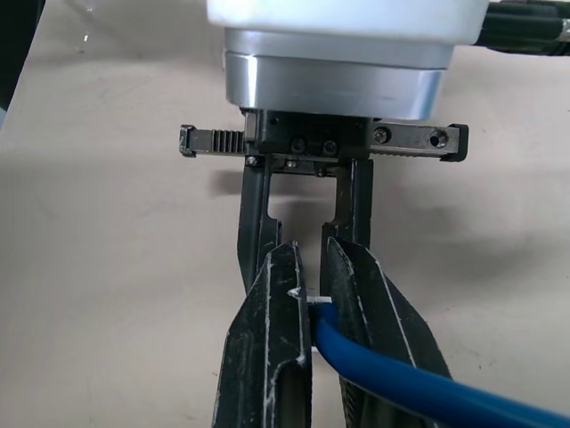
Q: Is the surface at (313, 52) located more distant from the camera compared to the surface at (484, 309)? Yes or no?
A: no
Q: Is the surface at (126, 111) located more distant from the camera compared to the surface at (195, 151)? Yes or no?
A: yes
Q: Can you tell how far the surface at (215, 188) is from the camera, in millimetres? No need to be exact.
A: The camera is 162 mm from the surface at (215, 188).
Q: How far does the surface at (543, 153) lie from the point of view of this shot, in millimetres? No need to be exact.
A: It's 165 mm away.
